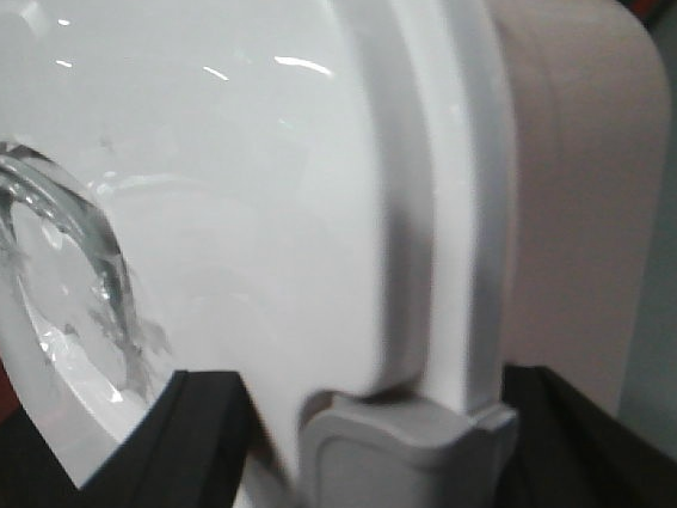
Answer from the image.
Depth of the bin at column 247, row 183 from the viewer?
Answer: 10.1 cm
Give me the direct distance from the bin at column 247, row 183 to the spot at pixel column 90, row 285.
Answer: 9.2 cm
Tell me how far into the scene the spot at pixel column 109, row 118 sits, measured from the camera.
Answer: 13.0 cm
how far away is the spot at pixel column 61, row 404 from the camera in this shot
Answer: 28.4 cm
What distance separates the spot at pixel column 109, row 118 from the spot at pixel column 475, row 71?
Answer: 8.3 cm
Give the depth of the spot at pixel column 90, row 285 relative to the camera.
Answer: 17.1 cm
the spot at pixel column 44, row 169 or the spot at pixel column 558, row 324 nearer to camera
Answer: the spot at pixel column 558, row 324
i need the depth for the spot at pixel column 475, row 71
Answer: 8.3 cm
